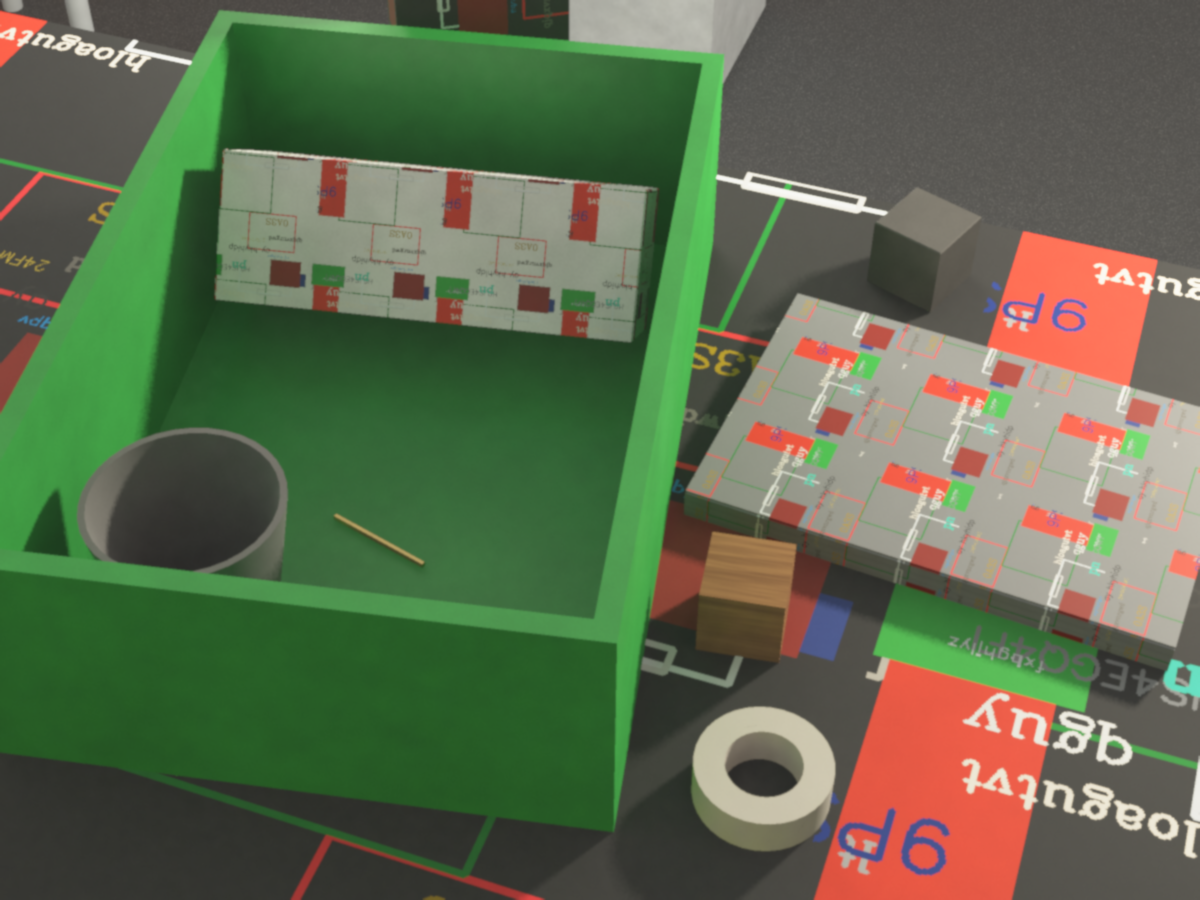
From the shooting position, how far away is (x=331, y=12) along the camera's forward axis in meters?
2.752

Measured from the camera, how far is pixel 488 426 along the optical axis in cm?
90.5

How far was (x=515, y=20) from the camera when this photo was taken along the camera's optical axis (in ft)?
3.186

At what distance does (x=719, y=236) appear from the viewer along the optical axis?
1015 mm

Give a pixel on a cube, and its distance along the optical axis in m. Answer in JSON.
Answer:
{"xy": [745, 597], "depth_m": 0.785}

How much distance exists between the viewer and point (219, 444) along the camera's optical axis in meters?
0.793

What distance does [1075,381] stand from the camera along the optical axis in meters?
0.912

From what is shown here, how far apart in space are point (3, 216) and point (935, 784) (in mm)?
598

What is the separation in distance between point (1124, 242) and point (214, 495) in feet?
5.915

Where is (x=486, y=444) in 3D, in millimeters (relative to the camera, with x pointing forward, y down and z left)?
(896, -3, 55)

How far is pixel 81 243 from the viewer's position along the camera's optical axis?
1.008 m

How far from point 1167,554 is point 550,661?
31.6 centimetres

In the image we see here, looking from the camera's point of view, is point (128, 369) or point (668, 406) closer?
point (668, 406)

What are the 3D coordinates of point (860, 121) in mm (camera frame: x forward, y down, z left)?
(2564, -454, -360)

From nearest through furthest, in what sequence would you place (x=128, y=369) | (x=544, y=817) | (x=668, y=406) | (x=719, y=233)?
(x=544, y=817) → (x=668, y=406) → (x=128, y=369) → (x=719, y=233)

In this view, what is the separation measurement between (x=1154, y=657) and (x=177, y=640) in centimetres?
41.2

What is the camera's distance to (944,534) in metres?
0.840

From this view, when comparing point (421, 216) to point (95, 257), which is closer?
point (95, 257)
